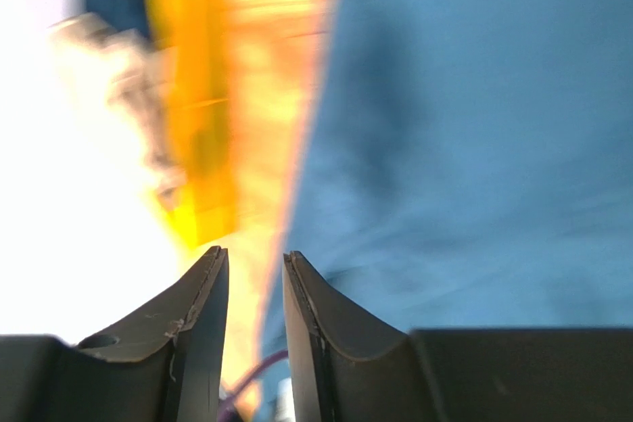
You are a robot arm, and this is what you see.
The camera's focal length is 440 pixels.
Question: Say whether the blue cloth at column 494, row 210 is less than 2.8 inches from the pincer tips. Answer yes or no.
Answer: No.

